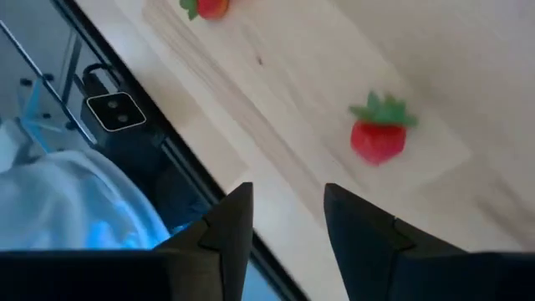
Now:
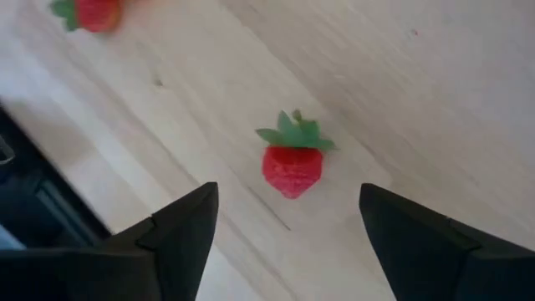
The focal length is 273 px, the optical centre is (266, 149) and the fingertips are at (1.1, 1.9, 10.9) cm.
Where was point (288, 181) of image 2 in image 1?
[374, 151]
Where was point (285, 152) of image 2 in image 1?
[373, 127]
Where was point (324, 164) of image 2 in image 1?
[408, 137]
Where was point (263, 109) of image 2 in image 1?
[353, 87]
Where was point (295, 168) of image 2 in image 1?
[381, 141]
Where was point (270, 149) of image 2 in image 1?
[360, 123]
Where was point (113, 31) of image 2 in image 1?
[221, 18]
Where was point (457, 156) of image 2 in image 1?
out of view
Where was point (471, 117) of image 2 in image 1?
out of view
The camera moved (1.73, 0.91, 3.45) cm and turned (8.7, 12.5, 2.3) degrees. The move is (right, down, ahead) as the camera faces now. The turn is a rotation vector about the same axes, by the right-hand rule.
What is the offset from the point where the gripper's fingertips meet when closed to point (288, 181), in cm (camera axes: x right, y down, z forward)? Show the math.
Match in image 1: (374, 151)
Lens distortion: small
Without the rotation = (374, 151) rotated by (-8.7, -12.5, -2.3) degrees = (311, 189)
Parallax in x = 311 - 288 = 23 px
Pixels from centre = 311 - 266 = 45 px
Depth = (focal length * move right - pixels from centre * move ahead) / parallax = (273 * 1.73 - 45 * 3.45) / 23 = (472.29 - 155.25) / 23 = 317.04 / 23 = 13.8 cm
Right of the camera = (x - centre x) * depth / focal length = (288 - 266) * 13.8 / 273 = 1.1 cm
Down from the camera = (y - centre y) * depth / focal length = (181 - 149) * 13.8 / 273 = 1.6 cm
From the fingertips = (right, down, depth) - fingertips = (1.1, 1.6, 13.8) - (1.1, 1.9, 10.9) = (0.0, -0.3, 2.9) cm
Between the fingers? no
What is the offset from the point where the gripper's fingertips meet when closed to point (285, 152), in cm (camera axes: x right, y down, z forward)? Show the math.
Match in image 1: (373, 127)
Lens distortion: small
Without the rotation = (373, 127) rotated by (-8.7, -12.5, -2.3) degrees = (308, 166)
Parallax in x = 308 - 285 = 23 px
Pixels from centre = 308 - 266 = 42 px
Depth = (focal length * move right - pixels from centre * move ahead) / parallax = (273 * 1.73 - 42 * 3.45) / 23 = (472.29 - 144.9) / 23 = 327.39 / 23 = 14.2 cm
Right of the camera = (x - centre x) * depth / focal length = (285 - 266) * 14.2 / 273 = 1.0 cm
Down from the camera = (y - centre y) * depth / focal length = (152 - 149) * 14.2 / 273 = 0.2 cm
From the fingertips = (right, down, depth) - fingertips = (1.0, 0.2, 14.2) - (1.1, 1.9, 10.9) = (-0.1, -1.7, 3.3) cm
Between the fingers? no
